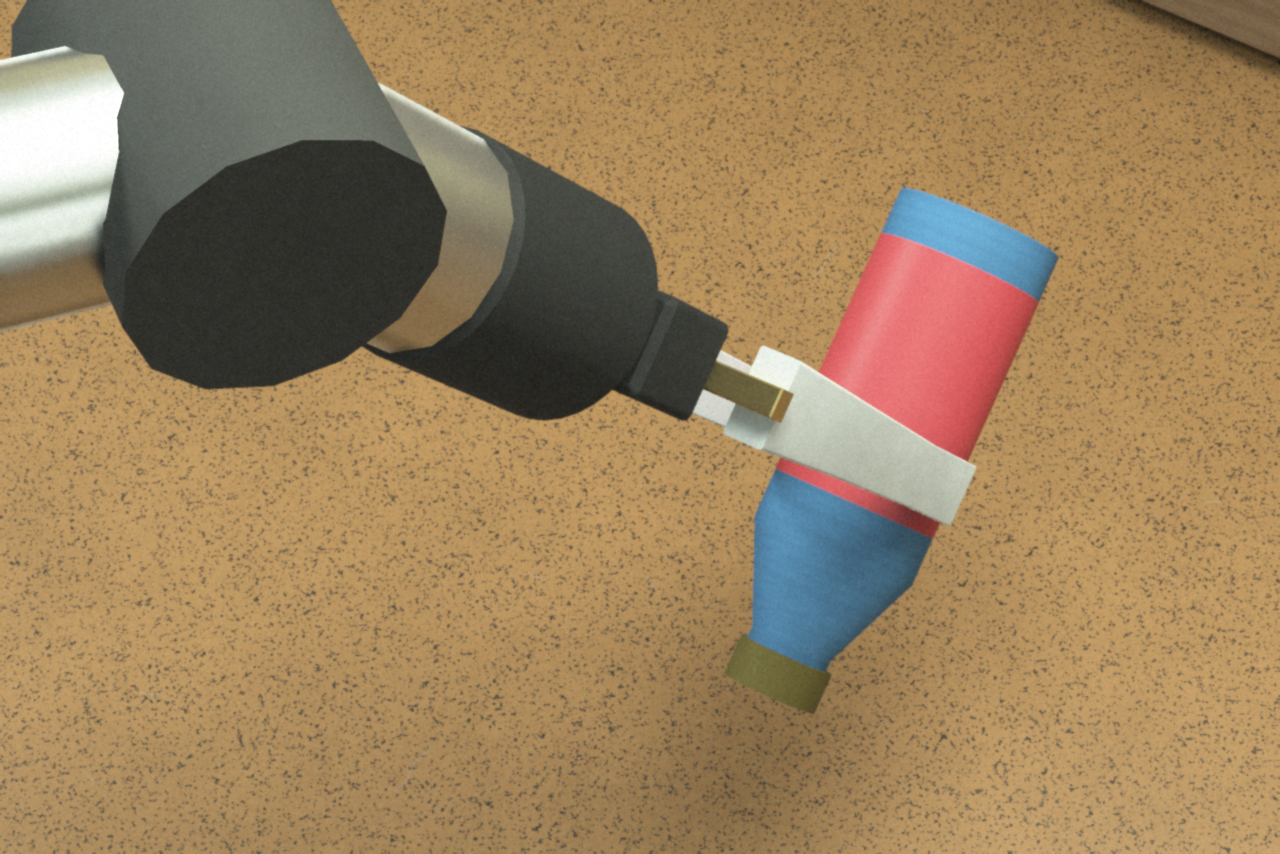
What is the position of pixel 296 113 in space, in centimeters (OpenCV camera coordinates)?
(-7.2, -6.6, 62.2)

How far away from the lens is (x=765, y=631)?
88.3 centimetres

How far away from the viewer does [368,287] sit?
65.9 cm

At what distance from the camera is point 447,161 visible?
68.8 cm

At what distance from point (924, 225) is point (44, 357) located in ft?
1.36

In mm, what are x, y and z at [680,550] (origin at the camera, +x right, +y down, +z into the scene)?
(15, 45, 1077)

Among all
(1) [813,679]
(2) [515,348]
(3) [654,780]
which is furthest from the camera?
(3) [654,780]

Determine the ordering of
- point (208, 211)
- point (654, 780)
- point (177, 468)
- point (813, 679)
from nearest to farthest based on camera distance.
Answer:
1. point (208, 211)
2. point (813, 679)
3. point (654, 780)
4. point (177, 468)

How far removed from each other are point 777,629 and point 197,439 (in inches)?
12.53

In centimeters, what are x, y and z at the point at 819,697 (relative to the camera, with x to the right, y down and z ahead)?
(5.4, 8.1, 88.7)

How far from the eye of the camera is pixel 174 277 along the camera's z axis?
63.0 cm

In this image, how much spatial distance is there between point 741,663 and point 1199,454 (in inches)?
11.24

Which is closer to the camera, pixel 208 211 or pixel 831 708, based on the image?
pixel 208 211

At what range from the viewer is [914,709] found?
1033 millimetres

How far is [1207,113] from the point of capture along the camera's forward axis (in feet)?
3.95

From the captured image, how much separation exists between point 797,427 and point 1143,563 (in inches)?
12.98

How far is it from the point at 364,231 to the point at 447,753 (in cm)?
41.2

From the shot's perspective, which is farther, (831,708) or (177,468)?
(177,468)

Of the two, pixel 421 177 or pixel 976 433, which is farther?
pixel 976 433

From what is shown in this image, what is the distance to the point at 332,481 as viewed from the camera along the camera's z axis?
3.609ft

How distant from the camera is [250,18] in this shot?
64.0cm

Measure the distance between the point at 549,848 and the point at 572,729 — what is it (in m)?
0.05

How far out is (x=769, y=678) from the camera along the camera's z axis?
2.880ft
